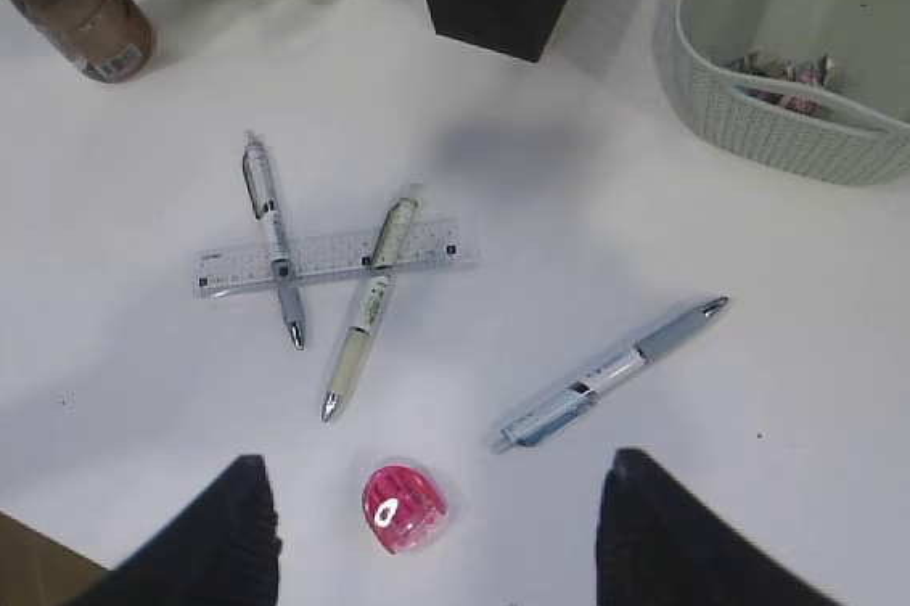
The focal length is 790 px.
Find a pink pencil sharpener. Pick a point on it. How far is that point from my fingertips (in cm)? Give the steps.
Where the fingertips would meet: at (430, 473), depth ≈ 12.1 cm
Pink pencil sharpener: at (405, 507), depth ≈ 40.6 cm
Forward = object depth - fingertip depth = 40.6 - 12.1 = 28.5 cm
Right of the fingertips ≈ -1.6 cm
Down from the fingertips ≈ 7.7 cm
Total distance = √(forward² + right² + down²) = √(28.5² + (-1.6)² + 7.7²) = 29.6 cm
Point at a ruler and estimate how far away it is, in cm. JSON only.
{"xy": [233, 270], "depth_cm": 47.2}
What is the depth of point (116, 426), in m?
0.467
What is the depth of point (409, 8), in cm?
51.5
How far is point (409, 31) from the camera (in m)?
0.510
